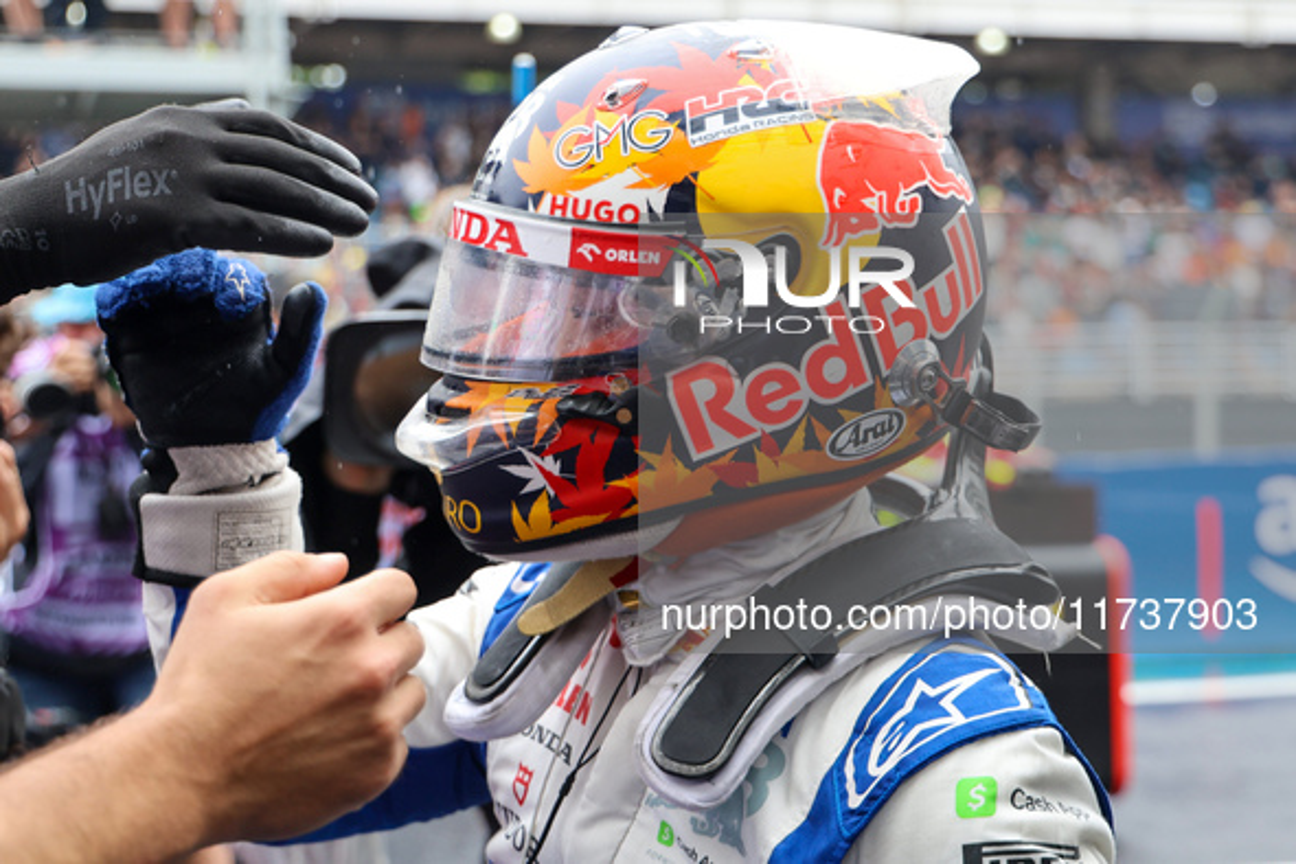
How far apart are the black glove located at (209, 349) and the helmet visor located at (562, 299) in real space, point to point? I'd say 26.6 centimetres.
how far away is the black glove located at (209, 349) from the camera in this shot About 117.7 centimetres.
How far is the helmet visor located at (562, 299) from where the picture was taken? 102.1 centimetres, roughly.
Now determine: point (1077, 687) or point (878, 547), which is farther from the camera? The more distant is point (1077, 687).
How far is it from the racing helmet located at (700, 290) over to point (474, 259)? I get 12.2 centimetres.
Quick check: how far is point (1077, 687) from point (878, 547)? Looks like 23.9 centimetres.
Give me the range from the camera to the racing helmet located at (700, 290). 101.7 centimetres from the camera.
